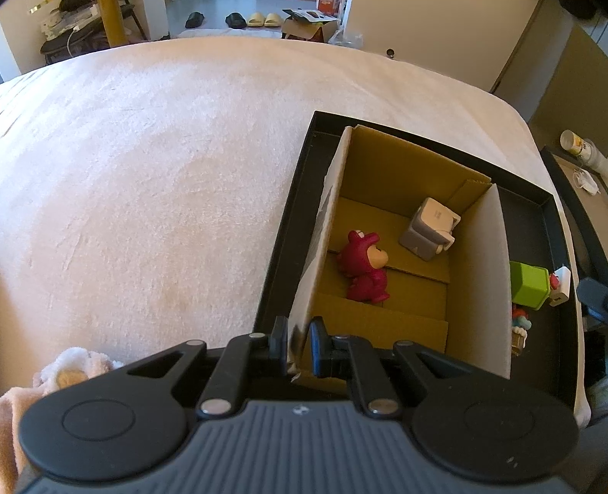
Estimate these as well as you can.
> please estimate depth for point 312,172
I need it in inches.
12.3
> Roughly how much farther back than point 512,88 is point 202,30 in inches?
11.6
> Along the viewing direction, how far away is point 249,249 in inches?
10.4
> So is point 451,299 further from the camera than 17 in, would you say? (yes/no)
No
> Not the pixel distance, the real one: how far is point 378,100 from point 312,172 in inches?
8.2
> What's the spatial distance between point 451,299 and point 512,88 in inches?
59.2
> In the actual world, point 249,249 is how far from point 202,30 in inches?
70.8
